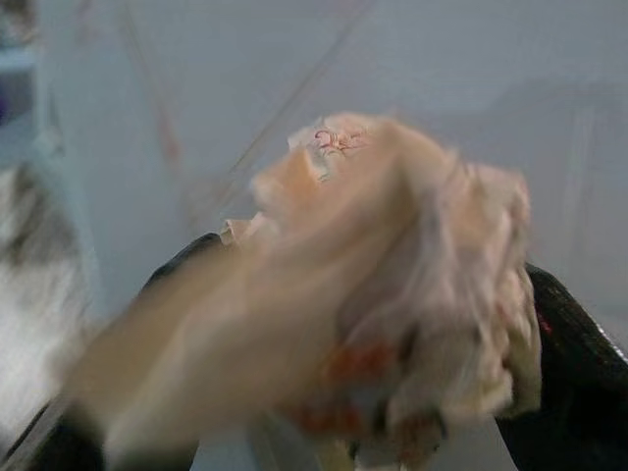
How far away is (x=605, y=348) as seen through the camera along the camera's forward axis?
0.206ft

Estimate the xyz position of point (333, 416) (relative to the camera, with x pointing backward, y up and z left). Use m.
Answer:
(-0.067, -0.032, -0.004)

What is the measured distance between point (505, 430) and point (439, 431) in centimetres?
1.5

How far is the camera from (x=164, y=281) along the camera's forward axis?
85mm

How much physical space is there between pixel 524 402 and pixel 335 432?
0.032 m

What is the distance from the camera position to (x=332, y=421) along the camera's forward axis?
0.222 feet

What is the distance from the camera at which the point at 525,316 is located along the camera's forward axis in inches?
2.55

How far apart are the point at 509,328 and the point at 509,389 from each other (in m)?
0.010

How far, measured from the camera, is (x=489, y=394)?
62mm

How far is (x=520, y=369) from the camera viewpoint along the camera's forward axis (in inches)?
2.53

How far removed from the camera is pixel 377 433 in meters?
0.069

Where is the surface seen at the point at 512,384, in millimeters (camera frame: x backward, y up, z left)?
(-64, -26, -33)

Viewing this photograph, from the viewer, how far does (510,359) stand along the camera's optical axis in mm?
64

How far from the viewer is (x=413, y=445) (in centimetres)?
7.1

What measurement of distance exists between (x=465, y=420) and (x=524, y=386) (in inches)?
0.46

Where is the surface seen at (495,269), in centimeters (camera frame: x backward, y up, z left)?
(-6.3, -0.7, -2.9)
